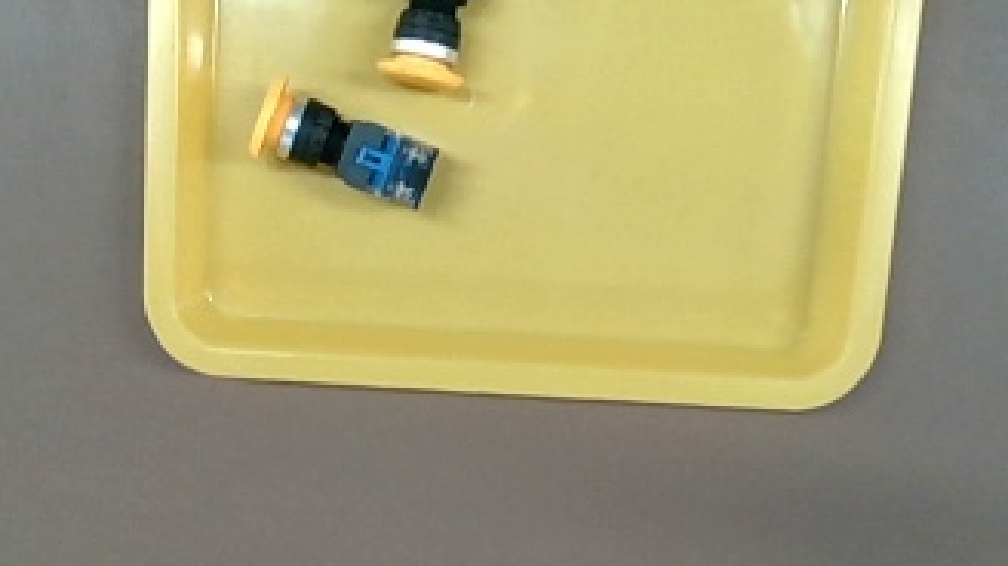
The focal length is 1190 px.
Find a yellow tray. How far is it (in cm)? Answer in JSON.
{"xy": [659, 207], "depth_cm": 55.0}
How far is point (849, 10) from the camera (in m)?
0.53
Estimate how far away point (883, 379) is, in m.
0.56
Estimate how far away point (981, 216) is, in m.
0.54
